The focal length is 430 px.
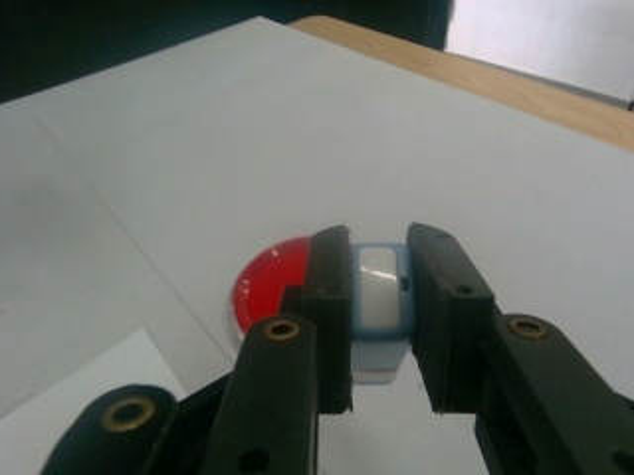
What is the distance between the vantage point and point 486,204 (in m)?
0.27

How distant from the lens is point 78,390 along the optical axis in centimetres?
20.8

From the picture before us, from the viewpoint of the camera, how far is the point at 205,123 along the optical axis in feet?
1.25

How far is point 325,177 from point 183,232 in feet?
0.34

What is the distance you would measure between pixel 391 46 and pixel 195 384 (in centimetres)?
45.3

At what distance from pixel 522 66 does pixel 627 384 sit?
161.8 centimetres

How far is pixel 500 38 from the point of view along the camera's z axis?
1.50 meters

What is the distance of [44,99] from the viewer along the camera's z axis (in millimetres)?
439

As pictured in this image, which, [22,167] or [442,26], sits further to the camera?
[442,26]

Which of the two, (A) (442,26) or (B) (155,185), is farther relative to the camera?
(A) (442,26)

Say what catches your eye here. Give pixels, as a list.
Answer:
- small blue-white stamp (379, 297)

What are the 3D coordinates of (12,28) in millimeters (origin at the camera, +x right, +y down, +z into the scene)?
(-676, -466, 990)

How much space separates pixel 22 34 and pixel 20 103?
75.3cm

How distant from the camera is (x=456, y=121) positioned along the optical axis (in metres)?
0.34

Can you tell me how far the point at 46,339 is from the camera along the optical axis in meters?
0.23

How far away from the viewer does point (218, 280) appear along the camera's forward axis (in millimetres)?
250

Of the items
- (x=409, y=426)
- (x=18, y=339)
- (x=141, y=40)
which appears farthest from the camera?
(x=141, y=40)

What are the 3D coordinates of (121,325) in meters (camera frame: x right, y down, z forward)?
(-0.103, 0.047, 0.234)
